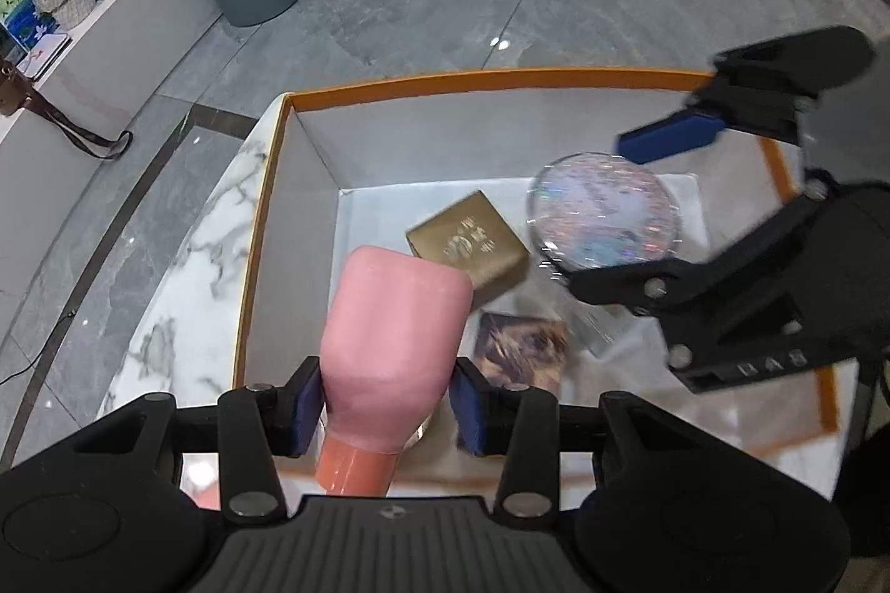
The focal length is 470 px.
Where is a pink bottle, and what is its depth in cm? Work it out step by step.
Pixel: (392, 340)
Endpoints: (319, 360), (443, 395)
Apparent size = sqrt((443 - 319)^2 + (395 - 360)^2) = 129 px
Actual size: about 3.8 cm
Distance = focal length * actual size / apparent size = 470 * 3.8 / 129 = 13.8 cm
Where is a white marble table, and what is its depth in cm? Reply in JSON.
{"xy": [190, 270], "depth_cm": 37.6}
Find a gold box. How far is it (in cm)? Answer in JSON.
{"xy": [469, 244], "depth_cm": 28.4}
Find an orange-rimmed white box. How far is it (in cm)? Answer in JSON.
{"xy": [265, 190], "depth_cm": 24.7}
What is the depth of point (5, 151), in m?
0.801
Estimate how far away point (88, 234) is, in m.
0.995
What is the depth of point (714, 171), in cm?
27.4
